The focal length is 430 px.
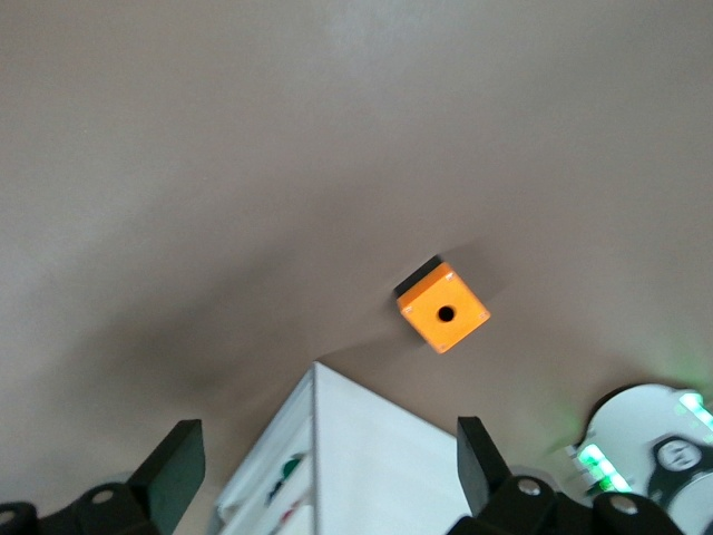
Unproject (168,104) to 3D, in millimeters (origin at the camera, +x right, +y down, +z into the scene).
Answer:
(-201, -174, 452)

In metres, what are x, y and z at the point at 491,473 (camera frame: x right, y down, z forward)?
(0.035, 0.054, 0.114)

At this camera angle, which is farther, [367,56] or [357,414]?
[357,414]

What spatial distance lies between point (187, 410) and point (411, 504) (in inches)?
13.01

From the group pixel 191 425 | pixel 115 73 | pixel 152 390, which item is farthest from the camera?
pixel 152 390

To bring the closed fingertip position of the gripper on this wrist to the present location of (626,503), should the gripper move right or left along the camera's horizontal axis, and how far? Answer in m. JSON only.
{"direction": "right", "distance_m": 0.070}

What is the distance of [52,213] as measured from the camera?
0.483 metres

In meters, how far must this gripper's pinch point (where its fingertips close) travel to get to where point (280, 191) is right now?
0.369

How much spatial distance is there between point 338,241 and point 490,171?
0.644ft

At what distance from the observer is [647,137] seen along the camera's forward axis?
0.499 m

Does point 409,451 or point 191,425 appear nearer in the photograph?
point 191,425

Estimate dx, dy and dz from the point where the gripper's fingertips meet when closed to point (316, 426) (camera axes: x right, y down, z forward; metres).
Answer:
(-0.032, 0.100, 0.275)

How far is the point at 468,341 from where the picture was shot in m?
0.579

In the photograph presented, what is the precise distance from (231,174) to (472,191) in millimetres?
279

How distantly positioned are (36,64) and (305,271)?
13.69 inches

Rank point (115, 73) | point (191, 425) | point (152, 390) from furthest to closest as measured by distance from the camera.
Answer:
point (152, 390) > point (115, 73) > point (191, 425)

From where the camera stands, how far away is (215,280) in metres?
0.524

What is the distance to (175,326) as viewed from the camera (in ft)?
1.776

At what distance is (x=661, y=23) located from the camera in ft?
1.499

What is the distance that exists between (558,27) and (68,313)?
65.2cm

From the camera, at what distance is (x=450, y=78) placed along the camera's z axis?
46.2 cm

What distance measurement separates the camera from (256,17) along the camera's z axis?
43.0 centimetres

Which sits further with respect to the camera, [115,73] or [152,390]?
[152,390]

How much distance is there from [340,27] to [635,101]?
0.340 meters

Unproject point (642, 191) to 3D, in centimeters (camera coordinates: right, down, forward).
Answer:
(34.6, -9.5, 52.1)

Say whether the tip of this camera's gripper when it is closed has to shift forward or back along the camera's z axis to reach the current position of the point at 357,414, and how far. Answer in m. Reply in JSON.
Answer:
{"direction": "forward", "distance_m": 0.348}

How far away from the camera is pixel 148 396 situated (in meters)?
0.574
